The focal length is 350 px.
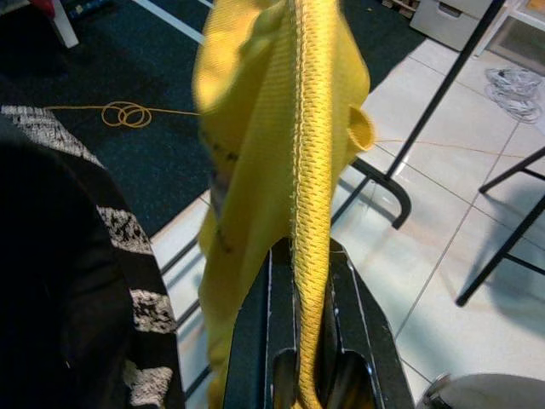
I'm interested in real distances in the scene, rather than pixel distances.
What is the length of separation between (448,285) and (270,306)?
3.284 ft

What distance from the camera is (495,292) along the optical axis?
935 mm

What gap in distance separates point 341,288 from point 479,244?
3.635 ft

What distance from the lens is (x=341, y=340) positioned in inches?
2.60

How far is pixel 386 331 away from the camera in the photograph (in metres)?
0.069

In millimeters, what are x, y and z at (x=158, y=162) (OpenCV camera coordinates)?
(-337, -113, 1007)

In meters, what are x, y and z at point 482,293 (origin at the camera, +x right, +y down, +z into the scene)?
(0.560, 0.250, 0.930)

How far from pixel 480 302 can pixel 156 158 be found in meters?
0.982

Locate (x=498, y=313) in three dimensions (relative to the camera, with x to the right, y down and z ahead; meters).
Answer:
(0.587, 0.297, 0.904)

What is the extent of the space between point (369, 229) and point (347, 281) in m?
0.950

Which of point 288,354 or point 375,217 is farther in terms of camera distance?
point 375,217

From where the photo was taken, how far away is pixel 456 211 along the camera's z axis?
3.474 ft

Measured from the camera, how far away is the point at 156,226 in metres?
0.901

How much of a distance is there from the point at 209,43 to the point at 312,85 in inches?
5.09

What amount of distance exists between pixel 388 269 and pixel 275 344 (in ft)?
3.059

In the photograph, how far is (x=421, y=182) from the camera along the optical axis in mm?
1103

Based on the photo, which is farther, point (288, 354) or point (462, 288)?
point (462, 288)

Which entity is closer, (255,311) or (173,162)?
(255,311)

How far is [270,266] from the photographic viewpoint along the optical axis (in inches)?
3.02

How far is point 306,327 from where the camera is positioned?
0.242 ft

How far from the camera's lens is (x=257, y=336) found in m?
0.067
